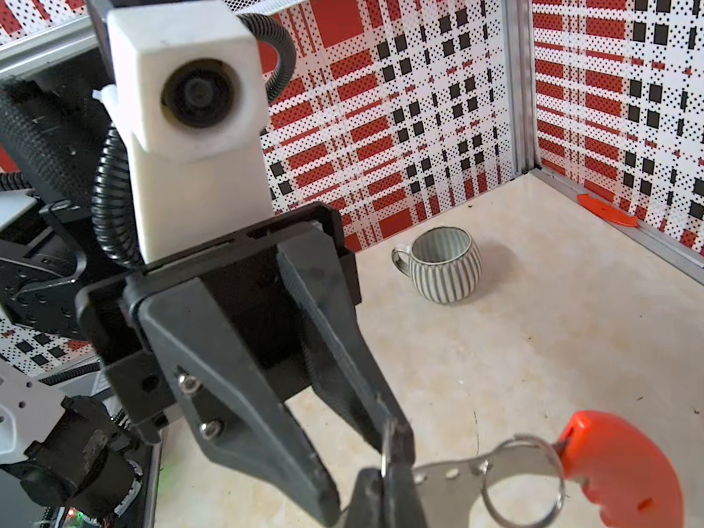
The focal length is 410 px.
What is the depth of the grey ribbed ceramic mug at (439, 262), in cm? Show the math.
Actual span ≈ 10.6 cm
Opposite edges: (424, 233), (459, 300)
Span in pixels = √((459 - 424)² + (300 - 233)²) = 76 px
Distance from the camera = focal length × actual span / span in pixels = 410 × 10.6 / 76 = 57.2 cm
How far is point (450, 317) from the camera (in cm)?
57.6
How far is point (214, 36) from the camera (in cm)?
10.6
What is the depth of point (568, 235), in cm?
63.0
